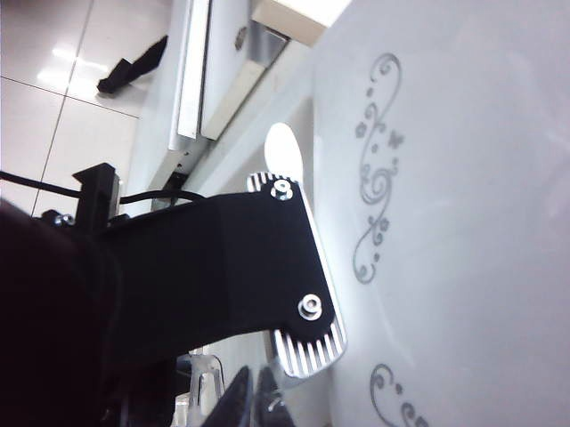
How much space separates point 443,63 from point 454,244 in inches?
1.82

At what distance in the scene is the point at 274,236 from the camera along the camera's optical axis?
119mm

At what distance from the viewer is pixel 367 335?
0.361 ft

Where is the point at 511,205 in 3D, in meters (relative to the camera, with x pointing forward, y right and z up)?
(0.082, 0.045, 0.001)

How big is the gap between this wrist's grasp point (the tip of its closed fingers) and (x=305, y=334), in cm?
1.8

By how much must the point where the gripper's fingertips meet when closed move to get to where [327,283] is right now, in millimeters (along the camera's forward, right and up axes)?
(20, 20, 17)

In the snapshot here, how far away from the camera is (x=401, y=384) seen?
9.8 cm

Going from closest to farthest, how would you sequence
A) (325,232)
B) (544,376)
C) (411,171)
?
(544,376), (411,171), (325,232)

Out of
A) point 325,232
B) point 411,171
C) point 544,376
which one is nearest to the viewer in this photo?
point 544,376

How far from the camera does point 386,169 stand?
114 mm

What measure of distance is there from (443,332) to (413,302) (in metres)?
0.010

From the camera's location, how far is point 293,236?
0.396 ft

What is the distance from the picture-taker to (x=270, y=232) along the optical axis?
119 mm

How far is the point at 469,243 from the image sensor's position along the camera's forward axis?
0.291 feet

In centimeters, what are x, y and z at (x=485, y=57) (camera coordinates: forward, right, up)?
(9.3, 4.5, 3.5)

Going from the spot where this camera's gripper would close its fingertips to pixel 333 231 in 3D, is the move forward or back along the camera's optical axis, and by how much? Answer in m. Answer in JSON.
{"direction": "forward", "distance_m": 0.033}

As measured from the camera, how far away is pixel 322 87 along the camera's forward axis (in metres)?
0.150

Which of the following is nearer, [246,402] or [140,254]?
[246,402]

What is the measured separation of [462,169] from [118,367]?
110mm

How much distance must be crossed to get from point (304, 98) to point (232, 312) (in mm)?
94

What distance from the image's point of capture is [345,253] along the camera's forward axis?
123 millimetres

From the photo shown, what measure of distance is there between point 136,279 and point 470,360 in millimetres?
90

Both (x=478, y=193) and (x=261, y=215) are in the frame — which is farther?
(x=261, y=215)

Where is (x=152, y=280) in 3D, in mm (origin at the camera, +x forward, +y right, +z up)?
(118, -40, -20)

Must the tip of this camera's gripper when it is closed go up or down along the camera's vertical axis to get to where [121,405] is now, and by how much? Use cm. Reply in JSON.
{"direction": "down", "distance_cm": 2.5}

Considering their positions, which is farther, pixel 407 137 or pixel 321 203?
pixel 321 203

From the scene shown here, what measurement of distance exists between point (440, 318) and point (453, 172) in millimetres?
34
